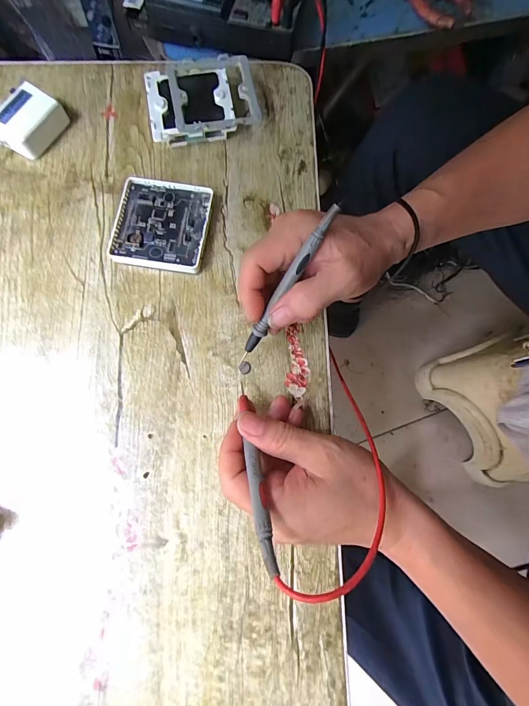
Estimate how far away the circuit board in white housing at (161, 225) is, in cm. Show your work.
Endpoints: (115, 218), (207, 233)
Real size: about 9.2 cm
Apparent size = sqrt((207 - 115)^2 + (233 - 218)^2) = 93 px
Focal length: about 330 px
Depth = focal length * real size / apparent size = 330 * 9.2 / 93 = 32.6 cm
